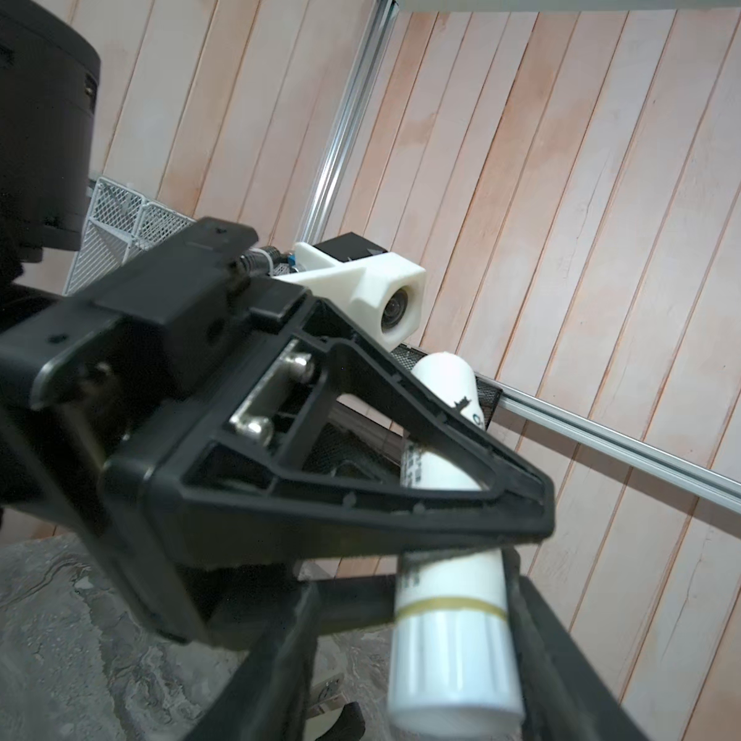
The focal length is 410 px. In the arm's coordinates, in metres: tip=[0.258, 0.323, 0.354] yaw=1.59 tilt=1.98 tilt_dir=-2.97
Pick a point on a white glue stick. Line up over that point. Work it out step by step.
White glue stick: pixel (454, 667)
Where the gripper would land: (405, 599)
Gap right in the picture ≈ 0.010 m
Gap up in the picture ≈ -0.018 m
Picture right, in the arm's axes = (cos(yaw), sin(yaw)) = (cos(1.59), sin(1.59)) = (-0.019, 1.000)
Picture up, in the arm's axes = (-sin(yaw), cos(yaw)) = (-1.000, -0.019)
Move = gap right × picture right + gap up × picture up = 0.010 × (-0.019, 1.000) + (-0.018) × (-1.000, -0.019) = (0.018, 0.010) m
Goal = tip + move = (0.258, 0.323) + (0.018, 0.010) = (0.276, 0.333) m
Distance to move = √(0.018² + 0.010²) = 0.021 m
Already lined up (within 0.02 m)? 0.021 ≥ 0.02, so no
